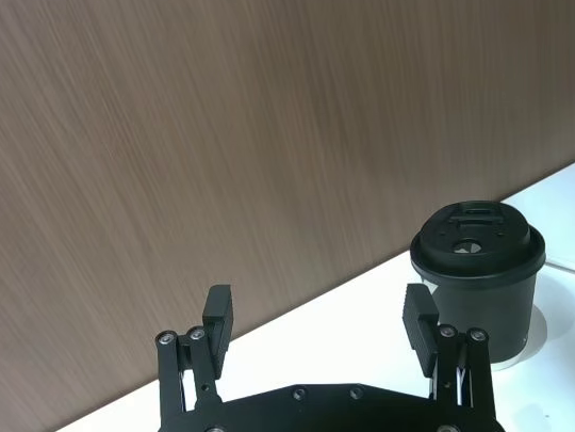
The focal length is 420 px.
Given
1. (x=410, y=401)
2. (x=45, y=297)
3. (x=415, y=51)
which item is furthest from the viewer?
(x=415, y=51)

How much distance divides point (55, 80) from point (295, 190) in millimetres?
213

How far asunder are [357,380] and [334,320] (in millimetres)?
78

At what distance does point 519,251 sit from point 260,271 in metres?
0.237

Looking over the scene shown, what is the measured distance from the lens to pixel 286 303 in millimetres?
441

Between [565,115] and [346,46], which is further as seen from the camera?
[565,115]

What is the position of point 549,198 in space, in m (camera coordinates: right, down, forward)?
(0.315, -0.020, 0.487)

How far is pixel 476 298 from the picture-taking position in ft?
0.868

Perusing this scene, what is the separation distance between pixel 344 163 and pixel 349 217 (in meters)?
0.058

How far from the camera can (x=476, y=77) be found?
17.60 inches

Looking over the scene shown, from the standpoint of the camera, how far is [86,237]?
34.3 cm

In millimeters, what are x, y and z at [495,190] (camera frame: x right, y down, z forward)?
(261, -32, 514)

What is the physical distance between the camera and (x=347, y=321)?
1.337 ft

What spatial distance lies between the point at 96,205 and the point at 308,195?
188 millimetres

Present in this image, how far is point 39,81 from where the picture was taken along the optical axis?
0.980ft

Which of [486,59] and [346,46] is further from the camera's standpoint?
[486,59]

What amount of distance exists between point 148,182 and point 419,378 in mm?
267

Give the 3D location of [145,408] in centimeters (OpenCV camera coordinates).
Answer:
(-12.8, 17.3, 38.1)

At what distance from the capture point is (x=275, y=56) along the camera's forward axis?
0.357 meters

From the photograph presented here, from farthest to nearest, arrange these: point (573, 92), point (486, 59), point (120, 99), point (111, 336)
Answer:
point (573, 92)
point (486, 59)
point (111, 336)
point (120, 99)

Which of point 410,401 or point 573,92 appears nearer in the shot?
point 410,401

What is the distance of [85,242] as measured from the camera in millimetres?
344

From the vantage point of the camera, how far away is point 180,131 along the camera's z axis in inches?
13.63
